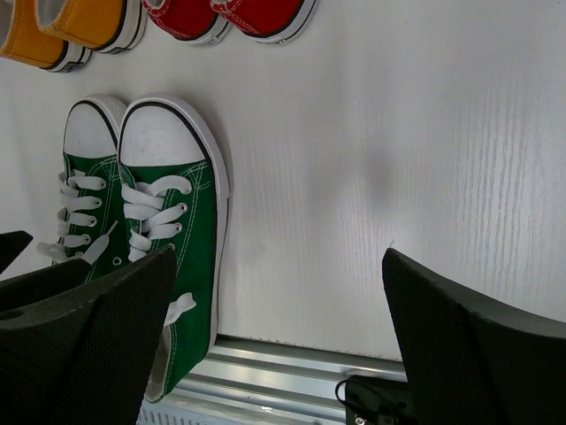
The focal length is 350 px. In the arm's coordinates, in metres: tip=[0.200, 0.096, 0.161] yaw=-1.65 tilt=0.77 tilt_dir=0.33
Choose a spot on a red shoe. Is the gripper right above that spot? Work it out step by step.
Red shoe: at (268, 21)
Going straight down, the gripper lands at: (345, 203)
Offset right in the image ~ -0.049 m
Offset up in the image ~ 0.130 m
Image right, in the arm's axes = (cos(yaw), sin(yaw)) = (cos(-1.65), sin(-1.65)) = (-0.079, -0.997)
Image up, in the arm's axes = (-sin(yaw), cos(yaw)) = (0.997, -0.079)
Move = offset right * image right + offset up * image up = -0.049 * (-0.079, -0.997) + 0.130 * (0.997, -0.079) = (0.133, 0.039) m
Target = tip + move = (0.200, 0.096) + (0.133, 0.039) = (0.333, 0.135) m
Length of the move = sqrt(0.133**2 + 0.039**2) = 0.139 m
Lined up (within 0.02 m)? 0.139 >= 0.02, so no
